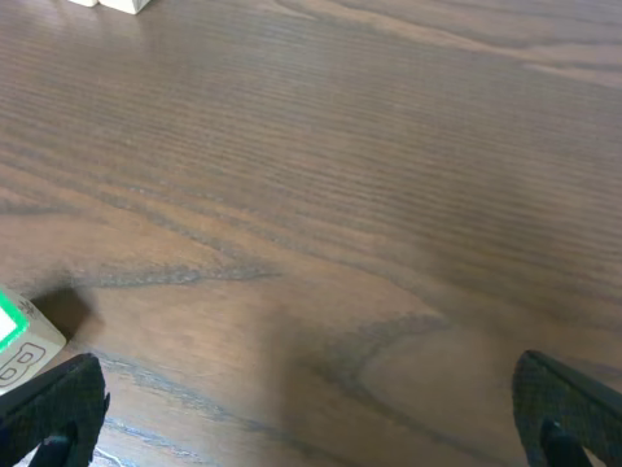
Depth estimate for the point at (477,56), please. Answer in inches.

10.6 inches

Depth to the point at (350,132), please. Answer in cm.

23.5 centimeters

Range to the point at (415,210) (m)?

0.214 meters

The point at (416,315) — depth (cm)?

19.0 centimeters

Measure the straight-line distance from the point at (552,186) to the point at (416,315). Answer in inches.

4.3 inches

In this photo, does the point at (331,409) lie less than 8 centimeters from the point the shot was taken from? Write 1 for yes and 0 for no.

0

